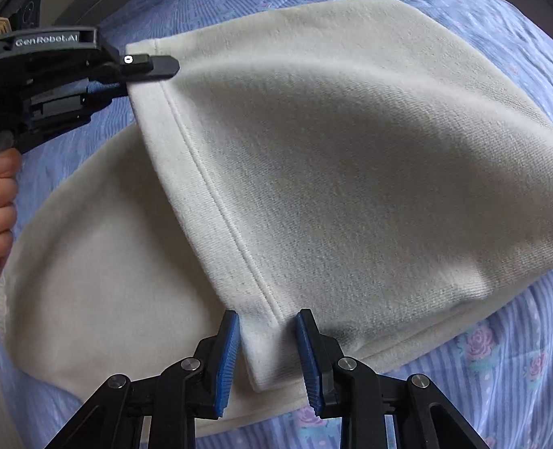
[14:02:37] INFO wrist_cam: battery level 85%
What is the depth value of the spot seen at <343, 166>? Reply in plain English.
Its depth is about 120 mm.

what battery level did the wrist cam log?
the log says the battery level was 85%.

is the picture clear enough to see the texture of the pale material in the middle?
yes, it's sharp enough to make out the fine texture and the seam.

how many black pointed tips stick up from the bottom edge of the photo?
two

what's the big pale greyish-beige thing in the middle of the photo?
it's a piece of soft fabric, likely a garment, that's partly folded over.

